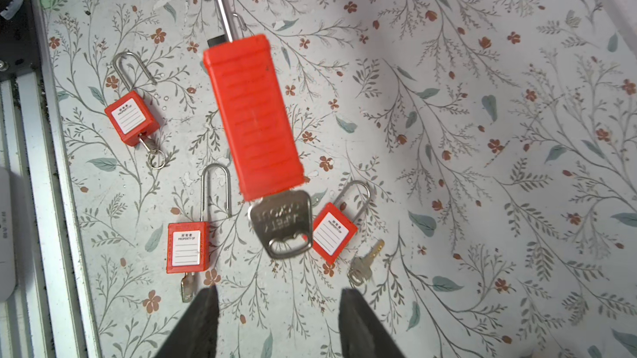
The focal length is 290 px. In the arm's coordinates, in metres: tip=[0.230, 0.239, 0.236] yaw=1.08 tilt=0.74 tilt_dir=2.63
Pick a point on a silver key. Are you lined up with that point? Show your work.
Silver key: pixel (282, 230)
Going straight down, the gripper lands at: (272, 250)
Offset right in the picture ≈ 0.002 m
Offset up in the picture ≈ 0.022 m
Picture right, in the arm's axes = (cos(yaw), sin(yaw)) = (cos(1.08), sin(1.08)) = (0.471, 0.882)
Picture up, in the arm's axes = (-sin(yaw), cos(yaw)) = (-0.882, 0.471)
Move = offset right · picture right + offset up · picture up = 0.002 · (0.471, 0.882) + 0.022 · (-0.882, 0.471) = (-0.018, 0.012) m
Target = tip + move = (0.230, 0.239) + (-0.018, 0.012) = (0.212, 0.251) m
Distance to move = √((-0.018)² + 0.012²) = 0.022 m
Lined up (within 0.02 m)? 0.022 ≥ 0.02, so no
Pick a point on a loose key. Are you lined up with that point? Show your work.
Loose key: pixel (363, 265)
Going straight down, the gripper lands at: (272, 250)
Offset right in the picture ≈ 0.095 m
Offset up in the picture ≈ -0.014 m
Picture right, in the arm's axes = (cos(yaw), sin(yaw)) = (cos(1.08), sin(1.08)) = (0.471, 0.882)
Picture up, in the arm's axes = (-sin(yaw), cos(yaw)) = (-0.882, 0.471)
Move = offset right · picture right + offset up · picture up = 0.095 · (0.471, 0.882) + (-0.014) · (-0.882, 0.471) = (0.057, 0.077) m
Target = tip + move = (0.230, 0.239) + (0.057, 0.077) = (0.287, 0.316) m
Distance to move = √(0.057² + 0.077²) = 0.096 m
Lined up (within 0.02 m)? 0.096 ≥ 0.02, so no
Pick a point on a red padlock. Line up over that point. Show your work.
Red padlock: pixel (253, 122)
Going straight down, the gripper lands at: (272, 250)
Offset right in the picture ≈ -0.008 m
Offset up in the picture ≈ 0.051 m
Picture right, in the arm's axes = (cos(yaw), sin(yaw)) = (cos(1.08), sin(1.08)) = (0.471, 0.882)
Picture up, in the arm's axes = (-sin(yaw), cos(yaw)) = (-0.882, 0.471)
Move = offset right · picture right + offset up · picture up = -0.008 · (0.471, 0.882) + 0.051 · (-0.882, 0.471) = (-0.049, 0.017) m
Target = tip + move = (0.230, 0.239) + (-0.049, 0.017) = (0.181, 0.256) m
Distance to move = √((-0.049)² + 0.017²) = 0.052 m
Lined up to begin with (within 0.02 m)? 0.052 ≥ 0.02, so no
